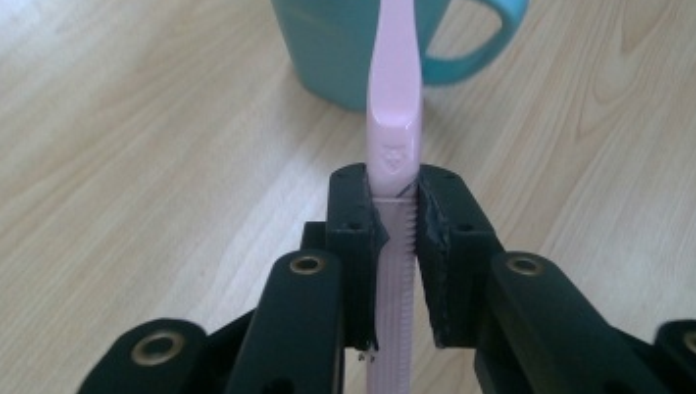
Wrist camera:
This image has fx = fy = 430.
depth check: the toothbrush at [395, 120] beyond the surface at [612, 46]? Answer in JSON. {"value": false}
Is the surface at [479, 324] more in the foreground than the surface at [587, 357]? Answer in JSON. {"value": false}
How far is the surface at [151, 57] from where the picture was taken (centimetres)? Answer in JSON. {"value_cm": 25.2}
Compute the depth of the surface at [653, 210] in camera coordinates. (in centimetres) Answer in JSON. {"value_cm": 23.1}
